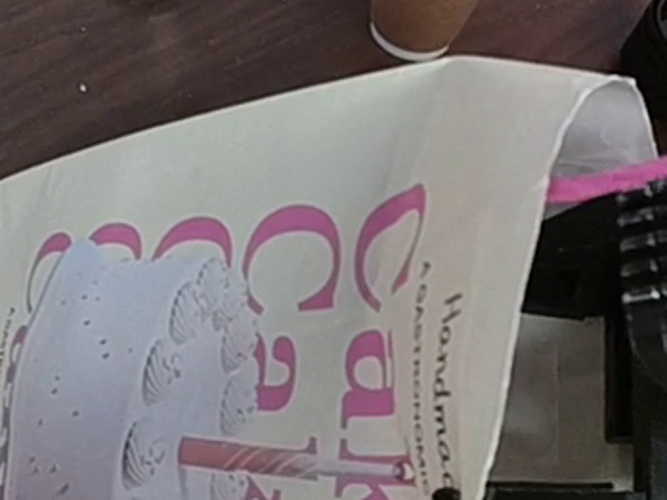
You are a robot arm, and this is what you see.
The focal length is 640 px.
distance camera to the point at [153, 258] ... 18.7 cm
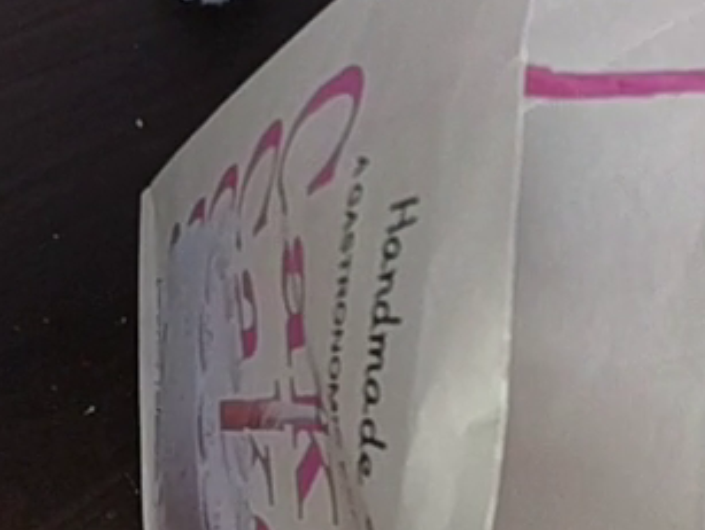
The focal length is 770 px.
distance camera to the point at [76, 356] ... 36.2 cm
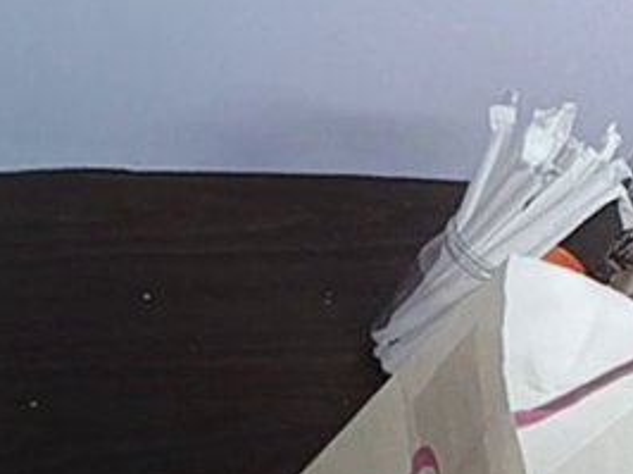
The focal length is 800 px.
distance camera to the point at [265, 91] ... 65.9 cm
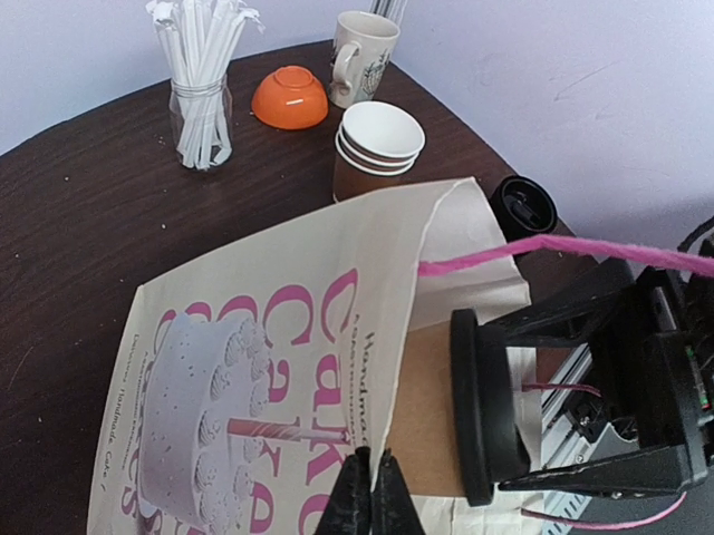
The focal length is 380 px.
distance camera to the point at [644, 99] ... 40.2 cm
